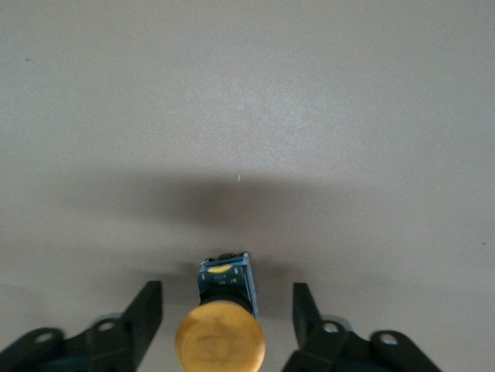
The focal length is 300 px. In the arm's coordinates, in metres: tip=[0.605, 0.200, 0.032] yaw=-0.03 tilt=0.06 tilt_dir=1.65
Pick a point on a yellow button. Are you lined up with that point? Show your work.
Yellow button: pixel (220, 339)
Spot straight below the gripper: (229, 296)
Gap right in the image: about -0.001 m
Gap up in the image: about 0.001 m
Image right, in the arm's axes = (cos(yaw), sin(yaw)) = (cos(-0.03), sin(-0.03)) = (1.000, -0.030)
Image up, in the arm's axes = (-sin(yaw), cos(yaw)) = (0.030, 1.000)
Move = gap right * image right + gap up * image up = -0.001 * (1.000, -0.030) + 0.001 * (0.030, 1.000) = (-0.001, 0.001) m
Goal = tip + move = (0.605, 0.200) + (-0.001, 0.001) = (0.604, 0.201) m
Length of the move = sqrt((-0.001)^2 + 0.001^2) = 0.001 m
Lined up (within 0.02 m)? 0.001 < 0.02, so yes
